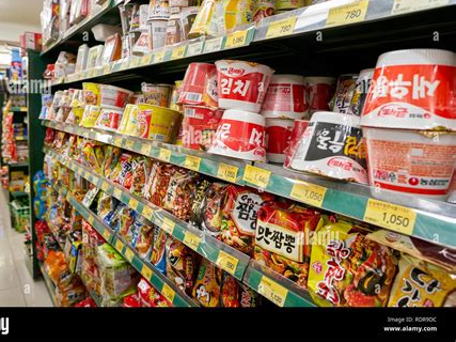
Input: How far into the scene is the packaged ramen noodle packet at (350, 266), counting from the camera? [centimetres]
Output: approx. 68.8 cm
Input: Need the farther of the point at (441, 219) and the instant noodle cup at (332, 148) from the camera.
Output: the instant noodle cup at (332, 148)
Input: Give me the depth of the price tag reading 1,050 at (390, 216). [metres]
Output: approx. 0.588 m
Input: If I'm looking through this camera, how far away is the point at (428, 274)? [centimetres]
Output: approx. 60.5 cm
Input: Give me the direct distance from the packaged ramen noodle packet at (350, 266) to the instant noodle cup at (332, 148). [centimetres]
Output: approx. 19.0 cm
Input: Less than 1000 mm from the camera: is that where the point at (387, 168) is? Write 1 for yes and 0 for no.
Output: 1
